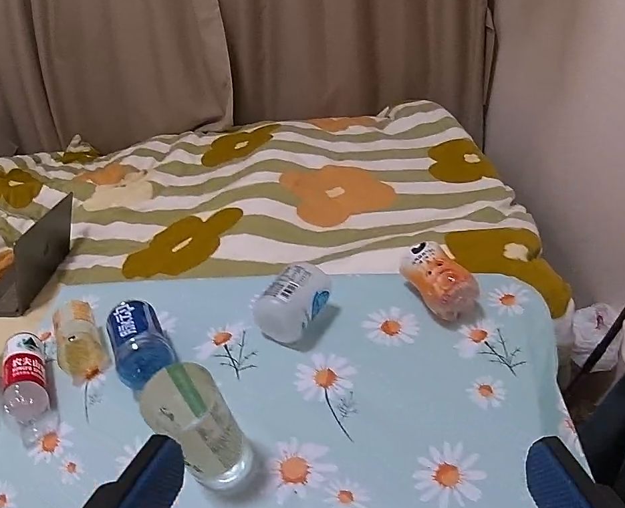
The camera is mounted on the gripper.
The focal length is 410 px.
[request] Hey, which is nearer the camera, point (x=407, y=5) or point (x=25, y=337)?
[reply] Pretty sure it's point (x=25, y=337).
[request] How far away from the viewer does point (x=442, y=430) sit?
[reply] Roughly 13.3 in.
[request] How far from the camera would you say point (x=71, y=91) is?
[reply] Somewhere near 59.7 in.
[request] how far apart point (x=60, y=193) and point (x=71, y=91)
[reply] Looks like 27.9 in.
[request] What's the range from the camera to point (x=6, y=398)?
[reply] The camera is 13.7 in from point (x=6, y=398).
